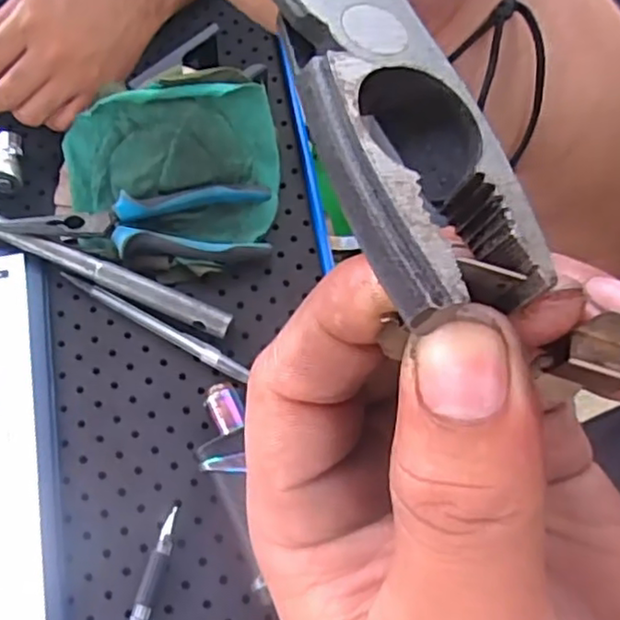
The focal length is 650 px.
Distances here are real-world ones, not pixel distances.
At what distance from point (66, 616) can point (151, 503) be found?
77 millimetres

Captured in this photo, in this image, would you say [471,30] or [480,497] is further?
[471,30]

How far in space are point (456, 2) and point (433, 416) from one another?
0.12 metres

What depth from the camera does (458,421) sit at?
10.3cm

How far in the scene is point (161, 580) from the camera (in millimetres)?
355

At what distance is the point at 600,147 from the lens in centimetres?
23.2

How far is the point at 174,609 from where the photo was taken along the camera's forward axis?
0.35 meters

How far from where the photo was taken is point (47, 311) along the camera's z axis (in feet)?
1.35

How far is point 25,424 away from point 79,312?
0.08 m

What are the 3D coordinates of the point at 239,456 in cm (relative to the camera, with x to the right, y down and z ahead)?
(-4.1, 8.3, 35.9)

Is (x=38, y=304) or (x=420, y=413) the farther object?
(x=38, y=304)

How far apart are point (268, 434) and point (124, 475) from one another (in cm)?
28.1

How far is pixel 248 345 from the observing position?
1.374 feet

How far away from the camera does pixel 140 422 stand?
391 millimetres

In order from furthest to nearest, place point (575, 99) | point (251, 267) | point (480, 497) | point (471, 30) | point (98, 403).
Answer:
point (251, 267) > point (98, 403) > point (575, 99) > point (471, 30) > point (480, 497)

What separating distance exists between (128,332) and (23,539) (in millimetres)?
141

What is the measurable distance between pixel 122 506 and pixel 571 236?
27.6 centimetres

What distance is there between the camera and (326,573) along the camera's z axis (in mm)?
126

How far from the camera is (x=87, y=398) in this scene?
0.39 meters

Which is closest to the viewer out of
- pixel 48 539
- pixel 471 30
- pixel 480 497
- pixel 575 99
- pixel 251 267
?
pixel 480 497

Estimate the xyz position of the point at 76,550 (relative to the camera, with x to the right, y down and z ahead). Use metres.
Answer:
(-0.136, 0.141, 0.358)

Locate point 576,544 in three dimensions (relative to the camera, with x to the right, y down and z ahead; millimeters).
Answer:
(56, 51, 150)

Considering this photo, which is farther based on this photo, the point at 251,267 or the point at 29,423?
the point at 251,267
